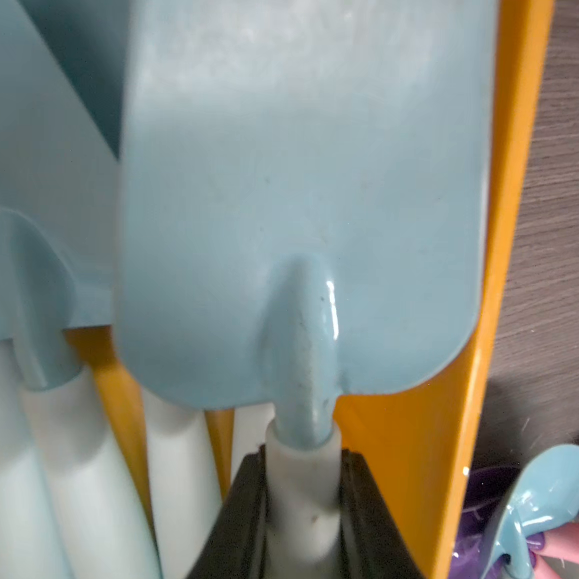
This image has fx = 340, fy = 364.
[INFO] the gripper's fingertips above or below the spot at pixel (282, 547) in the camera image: above
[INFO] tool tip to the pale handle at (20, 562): 8 centimetres
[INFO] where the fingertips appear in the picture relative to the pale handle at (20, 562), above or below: above
